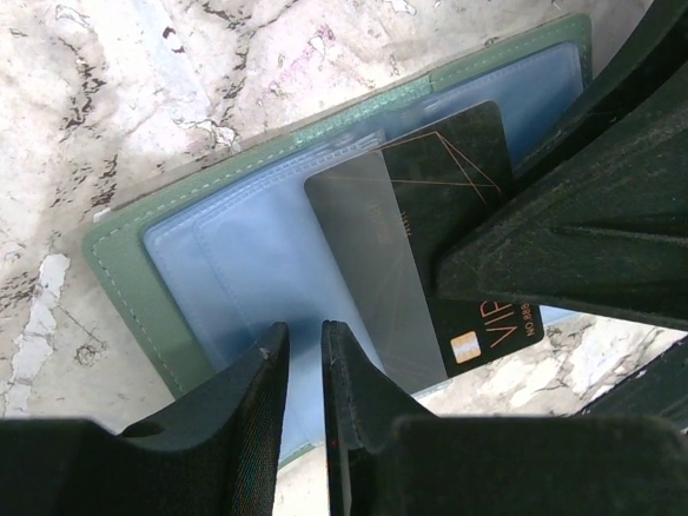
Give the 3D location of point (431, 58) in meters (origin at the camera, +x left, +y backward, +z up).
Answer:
(-0.025, -0.145, 0.056)

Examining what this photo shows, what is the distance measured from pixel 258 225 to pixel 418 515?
0.11 meters

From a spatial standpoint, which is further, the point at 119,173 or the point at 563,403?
the point at 563,403

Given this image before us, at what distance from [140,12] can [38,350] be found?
0.09m

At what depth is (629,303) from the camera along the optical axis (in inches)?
5.31

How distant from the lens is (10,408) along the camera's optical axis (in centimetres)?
13.0

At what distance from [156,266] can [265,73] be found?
56 mm

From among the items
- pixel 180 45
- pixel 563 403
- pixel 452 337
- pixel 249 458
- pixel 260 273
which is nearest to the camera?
pixel 249 458

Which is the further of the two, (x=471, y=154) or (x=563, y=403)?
(x=563, y=403)

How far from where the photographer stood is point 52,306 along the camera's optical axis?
126 millimetres

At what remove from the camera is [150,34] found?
11.5 cm

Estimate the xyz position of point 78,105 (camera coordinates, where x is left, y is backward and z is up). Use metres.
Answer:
(0.060, -0.113, 0.034)

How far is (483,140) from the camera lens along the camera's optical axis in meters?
0.14

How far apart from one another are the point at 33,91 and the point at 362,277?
0.09m

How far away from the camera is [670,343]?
250 mm

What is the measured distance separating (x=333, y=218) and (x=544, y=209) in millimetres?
54

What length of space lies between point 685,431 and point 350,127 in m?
0.27

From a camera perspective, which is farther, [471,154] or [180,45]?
[471,154]

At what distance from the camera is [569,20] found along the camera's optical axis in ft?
0.52

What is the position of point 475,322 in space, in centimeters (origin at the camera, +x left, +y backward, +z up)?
(-4.1, -16.1, -2.0)

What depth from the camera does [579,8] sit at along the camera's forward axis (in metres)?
0.16

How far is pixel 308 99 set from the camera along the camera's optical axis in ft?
0.44

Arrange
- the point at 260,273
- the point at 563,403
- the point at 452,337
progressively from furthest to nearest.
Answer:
the point at 563,403 > the point at 452,337 > the point at 260,273
